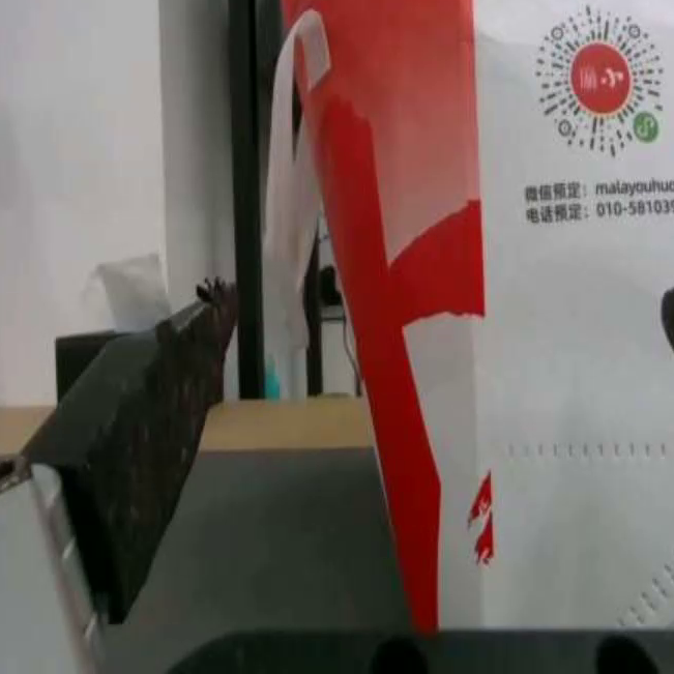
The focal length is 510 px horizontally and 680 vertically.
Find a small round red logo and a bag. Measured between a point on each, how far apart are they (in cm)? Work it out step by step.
Small round red logo: at (598, 75), depth ≈ 18.2 cm
Bag: at (523, 128), depth ≈ 18.2 cm
Difference in the image plane ≈ 3.1 cm
Depth difference = 18.2 − 18.2 = 0.0 cm
Total distance = √(difference in the image plane² + depth difference²) = √(3.1² + 0.0²) = 3.1 cm
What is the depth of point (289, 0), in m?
0.264
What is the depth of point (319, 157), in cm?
25.5
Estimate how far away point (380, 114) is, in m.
0.215
